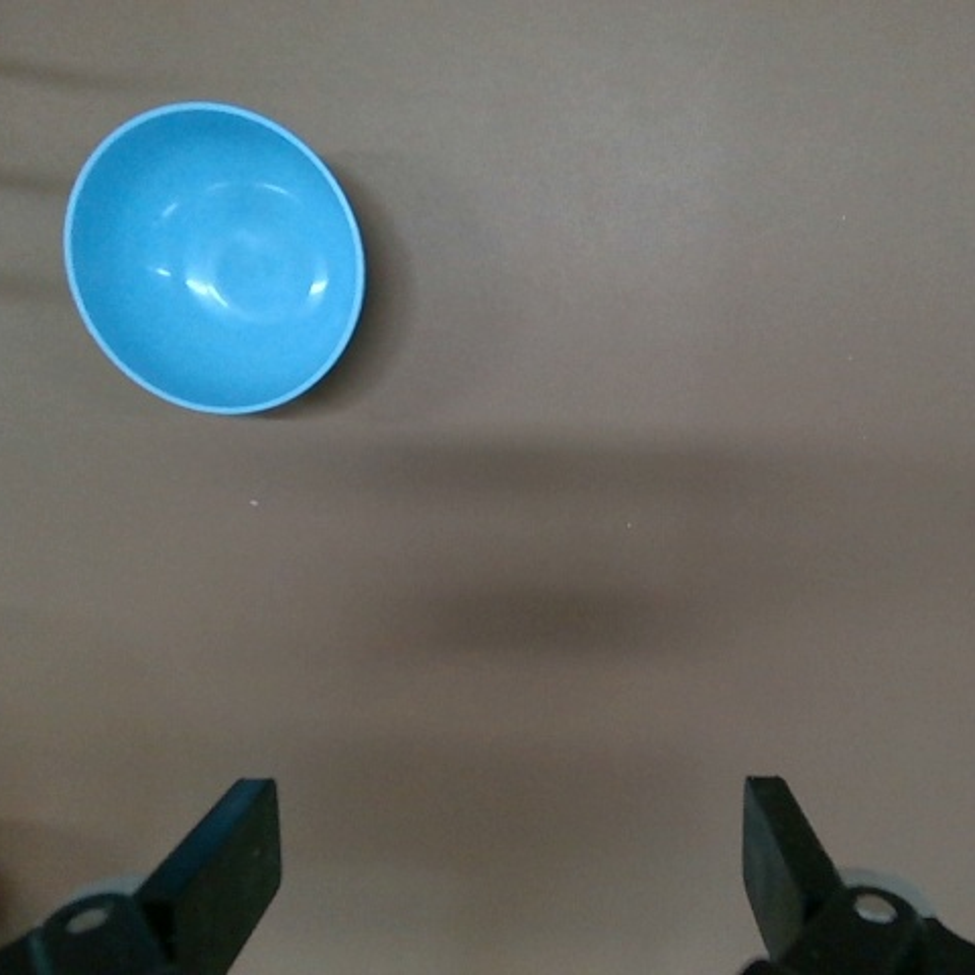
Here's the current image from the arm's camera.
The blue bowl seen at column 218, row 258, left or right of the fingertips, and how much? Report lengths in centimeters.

Left: 16.0 centimeters.

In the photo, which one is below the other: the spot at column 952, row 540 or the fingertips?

The fingertips.

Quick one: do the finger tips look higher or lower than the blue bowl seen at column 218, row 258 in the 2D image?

Lower.

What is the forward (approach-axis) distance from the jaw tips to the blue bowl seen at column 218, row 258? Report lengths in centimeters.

23.6 centimeters.

